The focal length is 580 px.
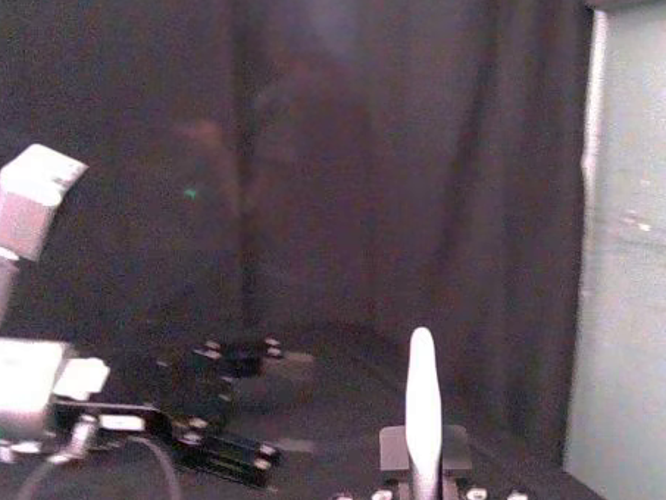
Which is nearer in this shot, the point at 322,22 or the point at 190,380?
the point at 190,380

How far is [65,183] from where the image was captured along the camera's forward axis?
290mm

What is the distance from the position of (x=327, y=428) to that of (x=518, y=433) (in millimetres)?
441

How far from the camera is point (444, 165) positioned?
2.750 ft

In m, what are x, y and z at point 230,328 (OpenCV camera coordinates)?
(-0.147, 0.113, 0.859)

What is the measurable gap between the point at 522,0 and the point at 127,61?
0.54 meters

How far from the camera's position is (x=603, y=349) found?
0.82 meters

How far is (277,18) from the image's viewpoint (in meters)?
0.77

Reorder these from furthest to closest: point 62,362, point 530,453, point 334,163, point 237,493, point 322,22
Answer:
point 334,163, point 322,22, point 530,453, point 237,493, point 62,362

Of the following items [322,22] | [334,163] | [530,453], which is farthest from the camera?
[334,163]

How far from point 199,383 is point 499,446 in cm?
30.4

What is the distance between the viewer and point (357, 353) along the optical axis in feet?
2.53

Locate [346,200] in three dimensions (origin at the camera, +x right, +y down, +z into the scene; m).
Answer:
(0.020, -0.072, 0.847)

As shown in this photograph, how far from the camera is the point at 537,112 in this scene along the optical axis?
806 mm

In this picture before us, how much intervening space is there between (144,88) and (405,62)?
13.80 inches

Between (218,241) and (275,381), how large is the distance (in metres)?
0.24

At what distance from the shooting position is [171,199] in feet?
2.60

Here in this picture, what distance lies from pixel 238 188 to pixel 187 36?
0.21 meters

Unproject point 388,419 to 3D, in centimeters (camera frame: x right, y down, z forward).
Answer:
(5.7, 17.1, 58.7)

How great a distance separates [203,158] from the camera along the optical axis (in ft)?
2.59

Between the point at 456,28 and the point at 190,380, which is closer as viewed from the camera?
the point at 190,380

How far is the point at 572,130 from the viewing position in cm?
79.5

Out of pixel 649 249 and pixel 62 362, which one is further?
pixel 649 249
